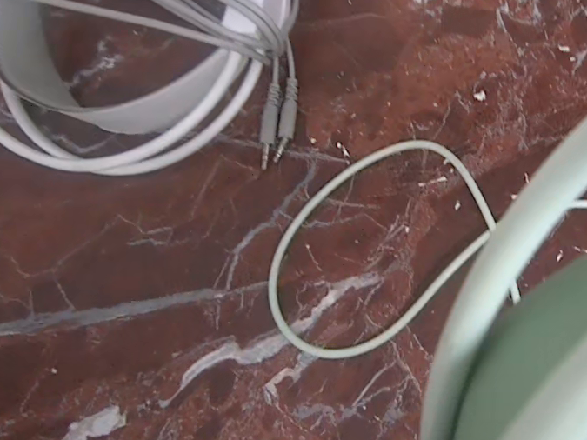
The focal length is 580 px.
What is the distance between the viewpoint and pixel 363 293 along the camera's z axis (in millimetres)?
324

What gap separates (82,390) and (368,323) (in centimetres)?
15.2

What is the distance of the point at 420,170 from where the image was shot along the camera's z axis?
32.8 cm

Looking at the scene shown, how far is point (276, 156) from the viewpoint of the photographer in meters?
0.349

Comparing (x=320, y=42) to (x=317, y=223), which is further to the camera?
(x=320, y=42)

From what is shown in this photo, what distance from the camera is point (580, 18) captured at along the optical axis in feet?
1.050

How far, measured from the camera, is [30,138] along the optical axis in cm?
38.5

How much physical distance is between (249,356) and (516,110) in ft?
0.643

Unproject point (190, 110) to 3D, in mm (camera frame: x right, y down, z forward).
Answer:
(-49, -54, 323)

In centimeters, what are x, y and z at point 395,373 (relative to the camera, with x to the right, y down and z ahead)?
(5.6, 7.5, 31.1)

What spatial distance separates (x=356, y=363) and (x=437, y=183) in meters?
0.101

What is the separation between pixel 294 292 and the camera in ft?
1.095

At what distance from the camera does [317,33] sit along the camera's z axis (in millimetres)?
362

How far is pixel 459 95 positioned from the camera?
13.02 inches

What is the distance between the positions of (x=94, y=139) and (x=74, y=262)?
0.222ft

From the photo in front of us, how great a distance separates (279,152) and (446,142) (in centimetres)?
9.6

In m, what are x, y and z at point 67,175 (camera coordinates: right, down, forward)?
(-0.123, -0.027, 0.383)

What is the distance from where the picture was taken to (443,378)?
0.282ft

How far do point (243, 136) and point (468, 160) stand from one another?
0.132m
